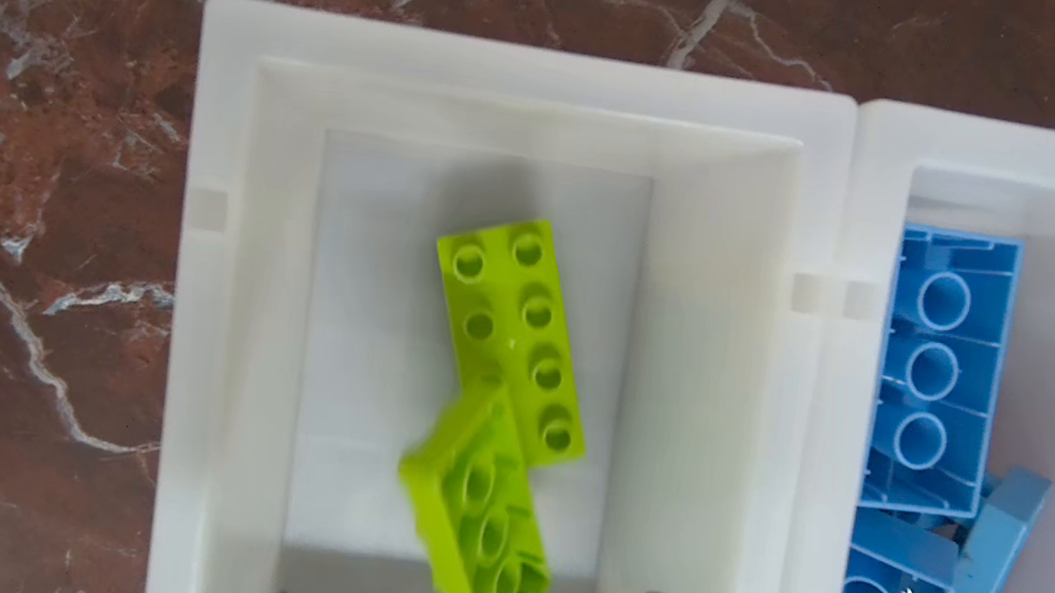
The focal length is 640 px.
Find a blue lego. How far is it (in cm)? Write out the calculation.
Position in the image: (958, 270)
Edges: (916, 512), (963, 233)
Size in the image = sqrt((963 - 916)**2 + (512 - 233)**2) = 283 px
Real size ~ 6.4 cm
Distance = focal length * real size / size in the image = 640 * 6.4 / 283 = 14.5 cm
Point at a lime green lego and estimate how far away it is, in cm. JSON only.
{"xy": [463, 473], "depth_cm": 15.1}
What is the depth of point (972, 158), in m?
0.119
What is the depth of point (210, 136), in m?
0.113
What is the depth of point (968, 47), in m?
0.199
